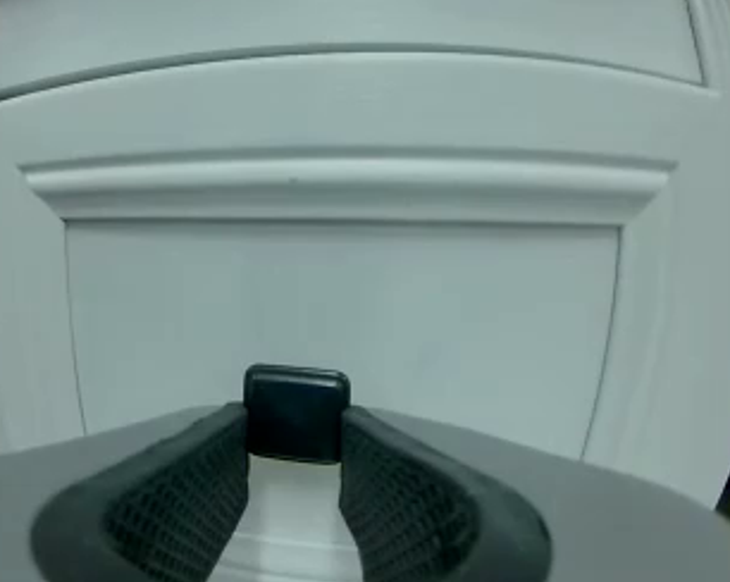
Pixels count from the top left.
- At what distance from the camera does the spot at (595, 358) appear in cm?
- About 11.7 cm.
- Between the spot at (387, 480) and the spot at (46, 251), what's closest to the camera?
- The spot at (387, 480).
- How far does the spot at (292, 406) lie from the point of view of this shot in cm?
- About 10.7 cm.
